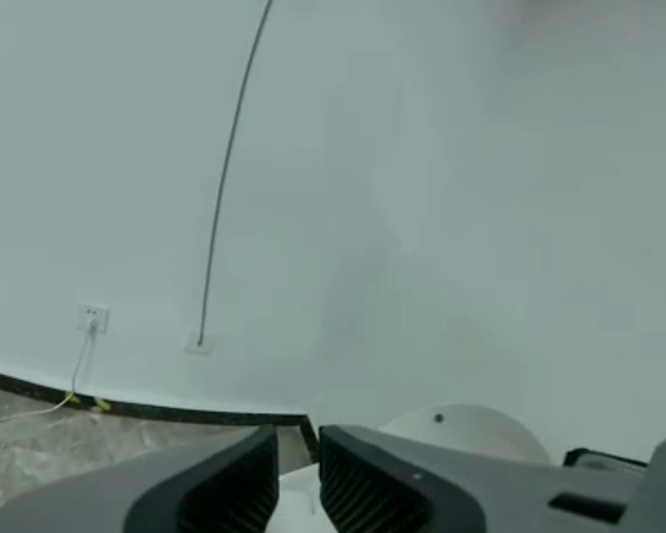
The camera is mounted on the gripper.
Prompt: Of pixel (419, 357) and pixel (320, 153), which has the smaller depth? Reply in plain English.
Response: Of pixel (419, 357) and pixel (320, 153), the lower depth value goes to pixel (320, 153).

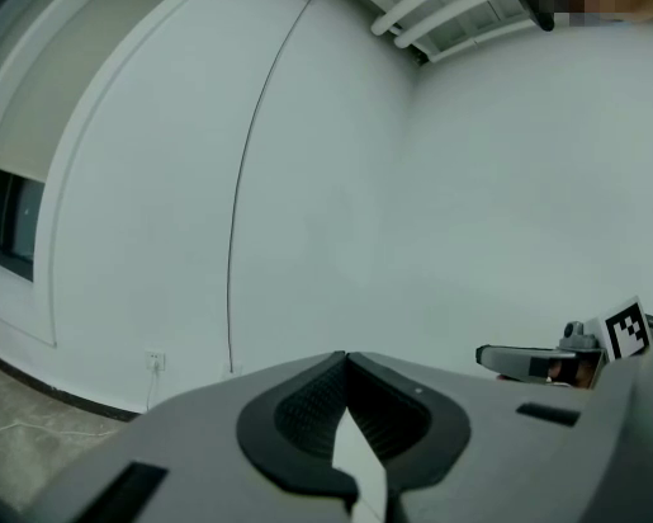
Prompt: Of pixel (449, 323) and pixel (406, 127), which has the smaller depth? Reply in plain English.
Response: Of pixel (449, 323) and pixel (406, 127), the lower depth value goes to pixel (449, 323).

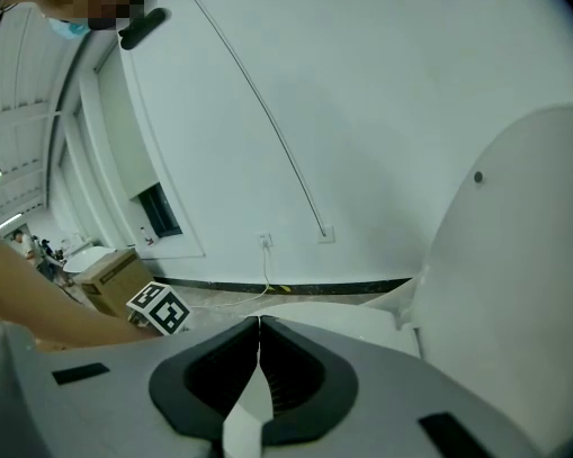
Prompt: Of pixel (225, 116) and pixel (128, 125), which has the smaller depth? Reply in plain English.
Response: Of pixel (225, 116) and pixel (128, 125), the lower depth value goes to pixel (225, 116).

